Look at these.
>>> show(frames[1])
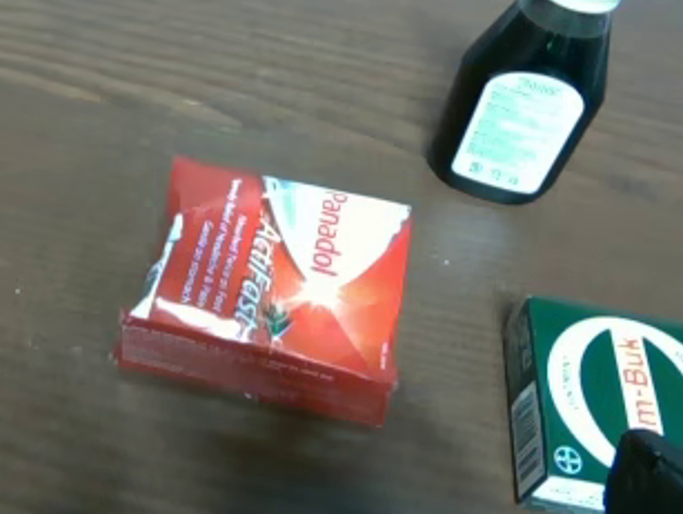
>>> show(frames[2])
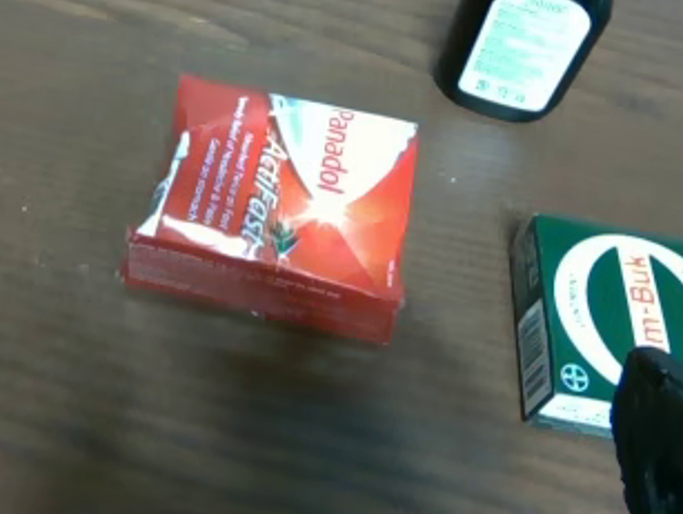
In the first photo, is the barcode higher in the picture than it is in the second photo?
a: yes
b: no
b: no
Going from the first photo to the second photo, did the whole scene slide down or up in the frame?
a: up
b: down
a: up
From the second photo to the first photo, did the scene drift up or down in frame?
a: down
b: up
a: down
